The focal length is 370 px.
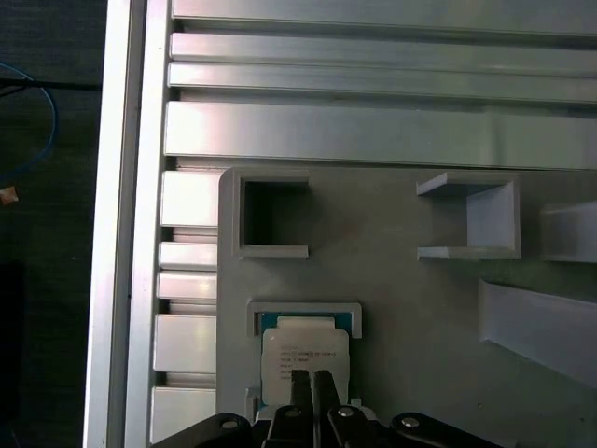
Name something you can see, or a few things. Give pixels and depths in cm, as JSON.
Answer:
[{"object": "grey fixture", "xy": [420, 308], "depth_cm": 19.8}, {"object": "cpu", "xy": [306, 355], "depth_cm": 18.0}]

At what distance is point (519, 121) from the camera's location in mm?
208

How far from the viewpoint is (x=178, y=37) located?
0.686 ft

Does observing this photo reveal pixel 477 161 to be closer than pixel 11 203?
Yes

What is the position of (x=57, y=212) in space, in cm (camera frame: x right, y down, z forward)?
(-69.5, -4.7, 105.0)

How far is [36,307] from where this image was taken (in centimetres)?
103.6

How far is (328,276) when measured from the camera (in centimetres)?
19.8

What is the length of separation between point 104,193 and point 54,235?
1030mm

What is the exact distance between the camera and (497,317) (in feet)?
0.606

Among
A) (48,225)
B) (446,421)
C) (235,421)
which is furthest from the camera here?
(48,225)

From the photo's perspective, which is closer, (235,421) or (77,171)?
(235,421)

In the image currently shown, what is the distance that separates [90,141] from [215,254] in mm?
1054

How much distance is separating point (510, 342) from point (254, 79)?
0.190 meters

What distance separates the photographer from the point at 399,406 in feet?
0.642

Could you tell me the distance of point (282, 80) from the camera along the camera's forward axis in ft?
0.685

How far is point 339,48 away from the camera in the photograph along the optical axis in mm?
210

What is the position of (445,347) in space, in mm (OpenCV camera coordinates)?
(79, 64, 197)

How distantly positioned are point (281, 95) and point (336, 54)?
3.9cm
